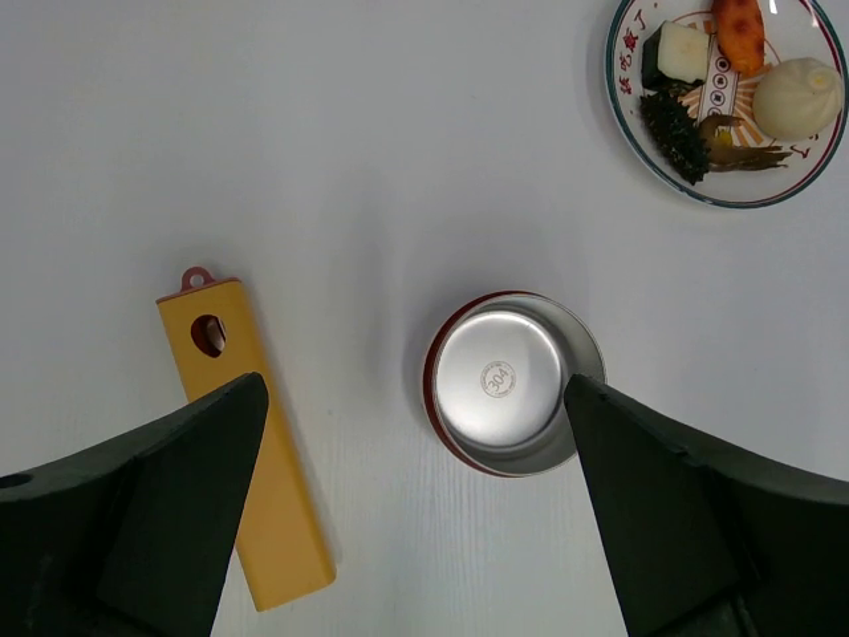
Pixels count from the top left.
- the white bun left or right of hand: Right
- gripper advance to level with the tin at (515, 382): 12 centimeters
- the white bun depth: 37 centimeters
